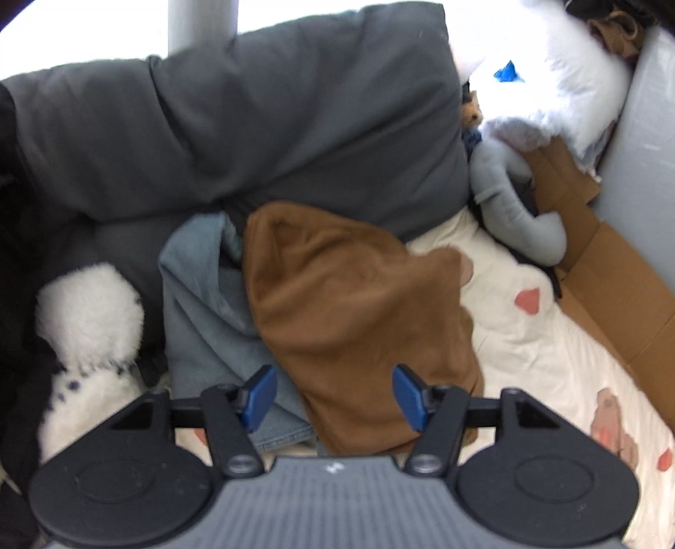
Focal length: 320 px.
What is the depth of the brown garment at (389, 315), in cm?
34.4
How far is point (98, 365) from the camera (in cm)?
23.4
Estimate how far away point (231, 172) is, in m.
0.340
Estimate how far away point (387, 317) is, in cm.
31.0
